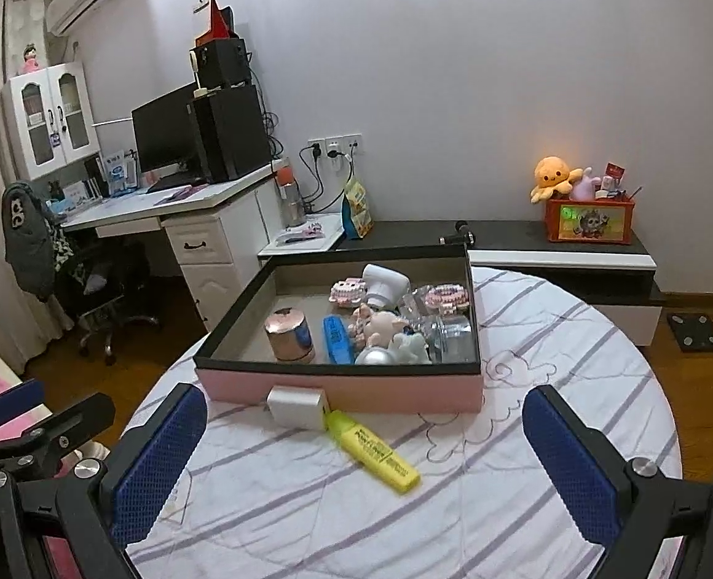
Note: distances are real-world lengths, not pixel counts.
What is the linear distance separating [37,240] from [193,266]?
86.3 centimetres

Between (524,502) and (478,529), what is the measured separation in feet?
0.13

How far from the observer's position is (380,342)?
1.172ft

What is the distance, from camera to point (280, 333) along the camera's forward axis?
38.0cm

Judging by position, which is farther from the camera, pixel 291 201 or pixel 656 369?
pixel 291 201

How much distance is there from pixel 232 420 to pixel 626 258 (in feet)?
4.05

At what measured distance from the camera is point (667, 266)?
4.061ft

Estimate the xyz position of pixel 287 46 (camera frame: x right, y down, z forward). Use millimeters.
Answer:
(-295, -1020, 1340)

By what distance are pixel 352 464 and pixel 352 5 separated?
1532mm

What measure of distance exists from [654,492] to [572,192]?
1.31 meters

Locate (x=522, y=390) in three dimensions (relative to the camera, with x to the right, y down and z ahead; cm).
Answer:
(15.3, 9.4, 31.9)

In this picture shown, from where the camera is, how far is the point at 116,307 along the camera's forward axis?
188.6 centimetres

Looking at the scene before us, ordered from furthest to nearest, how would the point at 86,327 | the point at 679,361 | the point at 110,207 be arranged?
the point at 86,327
the point at 110,207
the point at 679,361

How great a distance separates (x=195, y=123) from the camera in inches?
50.27

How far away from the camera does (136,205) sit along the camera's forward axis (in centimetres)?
147.2

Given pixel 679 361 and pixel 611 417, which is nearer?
pixel 611 417

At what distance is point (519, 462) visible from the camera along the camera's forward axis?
255 millimetres

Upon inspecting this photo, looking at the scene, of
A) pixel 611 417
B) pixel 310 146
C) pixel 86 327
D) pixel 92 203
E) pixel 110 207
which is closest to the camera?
pixel 611 417

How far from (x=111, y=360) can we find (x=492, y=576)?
2030 millimetres

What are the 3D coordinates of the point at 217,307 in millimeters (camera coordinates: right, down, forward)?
(-566, 77, 1481)

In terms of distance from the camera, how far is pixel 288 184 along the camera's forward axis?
60.87 inches

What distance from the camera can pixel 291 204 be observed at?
158.4 cm

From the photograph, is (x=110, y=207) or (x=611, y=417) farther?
(x=110, y=207)
